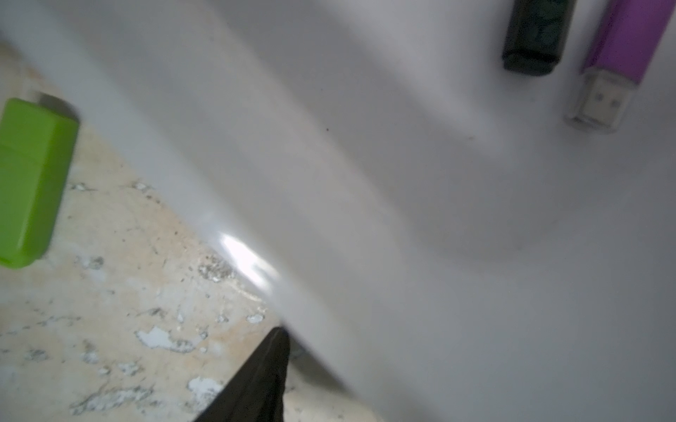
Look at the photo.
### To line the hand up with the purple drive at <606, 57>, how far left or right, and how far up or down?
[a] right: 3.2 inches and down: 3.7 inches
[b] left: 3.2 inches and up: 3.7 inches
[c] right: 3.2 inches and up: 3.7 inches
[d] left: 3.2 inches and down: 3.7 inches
c

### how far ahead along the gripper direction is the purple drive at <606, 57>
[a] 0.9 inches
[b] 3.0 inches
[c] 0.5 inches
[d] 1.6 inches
a

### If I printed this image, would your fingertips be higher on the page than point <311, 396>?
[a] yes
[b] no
a

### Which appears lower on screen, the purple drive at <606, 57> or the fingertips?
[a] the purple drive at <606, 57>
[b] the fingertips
b

